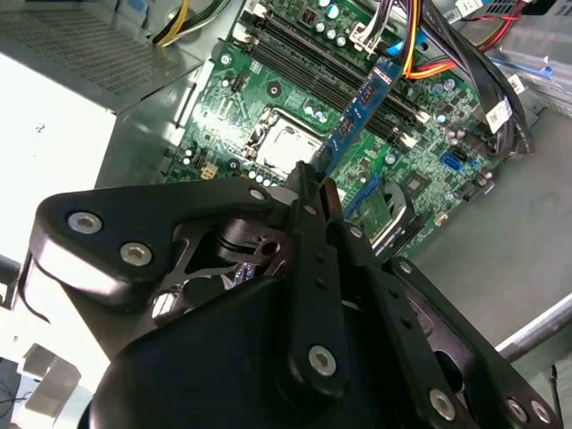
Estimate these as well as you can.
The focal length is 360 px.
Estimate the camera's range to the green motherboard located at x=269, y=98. About 0.285 meters.
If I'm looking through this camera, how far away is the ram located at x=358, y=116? About 0.151 meters.
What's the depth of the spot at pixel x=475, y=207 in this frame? About 0.306 meters.
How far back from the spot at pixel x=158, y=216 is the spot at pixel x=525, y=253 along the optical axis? About 0.156 meters.
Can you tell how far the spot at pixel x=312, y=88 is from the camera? About 0.274 meters.
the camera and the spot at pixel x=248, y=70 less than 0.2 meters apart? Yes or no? No.
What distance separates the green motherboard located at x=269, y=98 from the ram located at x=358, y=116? About 0.150 meters.
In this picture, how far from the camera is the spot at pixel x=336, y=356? About 0.069 meters.
